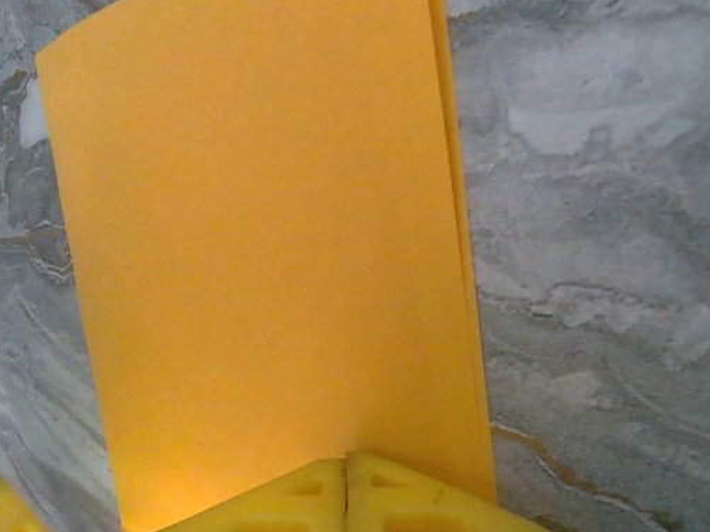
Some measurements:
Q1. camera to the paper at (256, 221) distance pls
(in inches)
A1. The camera is 3.9 inches from the paper at (256, 221).

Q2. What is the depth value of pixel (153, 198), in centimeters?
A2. Estimated at 11.5 centimeters.

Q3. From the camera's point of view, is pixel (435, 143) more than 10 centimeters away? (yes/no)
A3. No.

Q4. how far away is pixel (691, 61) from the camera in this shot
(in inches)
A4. Maybe 2.5 inches.

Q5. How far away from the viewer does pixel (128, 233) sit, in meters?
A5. Maybe 0.121 meters.

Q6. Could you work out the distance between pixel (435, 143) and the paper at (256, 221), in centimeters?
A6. 3.7 centimeters

